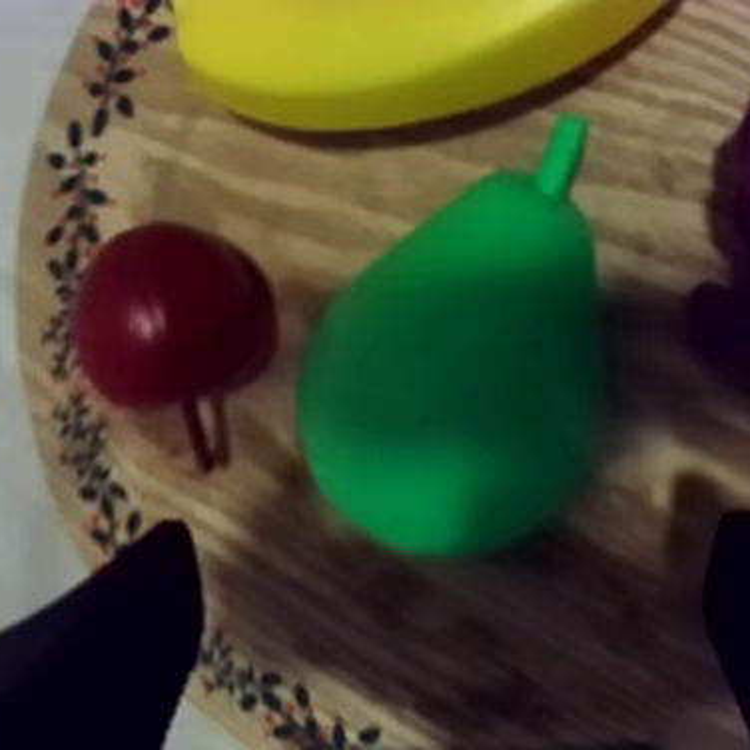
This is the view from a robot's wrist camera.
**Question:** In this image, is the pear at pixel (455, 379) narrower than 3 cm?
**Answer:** No

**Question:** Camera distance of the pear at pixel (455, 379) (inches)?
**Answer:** 5.6

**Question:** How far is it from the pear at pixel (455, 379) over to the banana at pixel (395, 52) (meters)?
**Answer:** 0.078

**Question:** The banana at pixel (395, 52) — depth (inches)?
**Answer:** 6.4

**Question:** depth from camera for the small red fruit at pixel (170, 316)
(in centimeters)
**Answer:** 18.1

